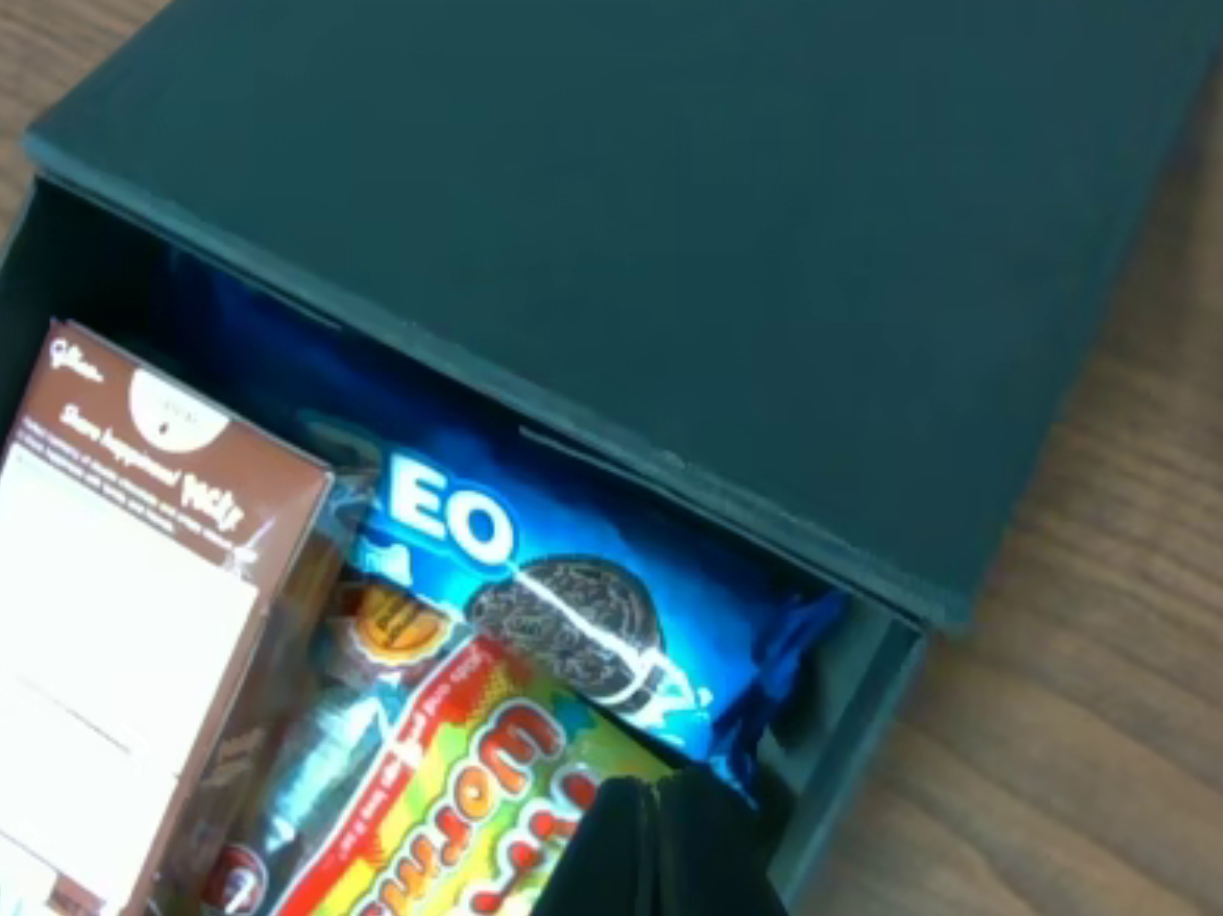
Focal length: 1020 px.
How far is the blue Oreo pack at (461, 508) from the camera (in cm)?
23.1
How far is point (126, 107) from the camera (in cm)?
20.2
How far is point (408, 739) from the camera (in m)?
0.23
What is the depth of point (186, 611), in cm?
20.8
